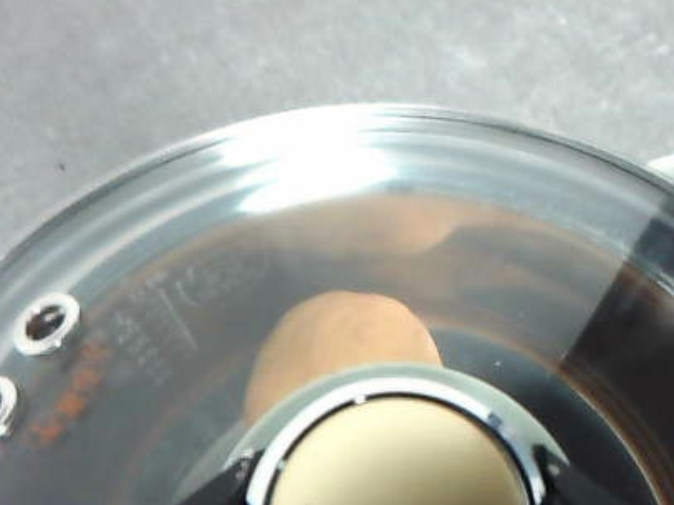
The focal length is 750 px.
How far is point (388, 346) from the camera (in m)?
0.189
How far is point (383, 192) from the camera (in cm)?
20.4
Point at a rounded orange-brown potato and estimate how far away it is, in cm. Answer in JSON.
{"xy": [345, 350], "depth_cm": 18.7}
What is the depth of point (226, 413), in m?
0.198
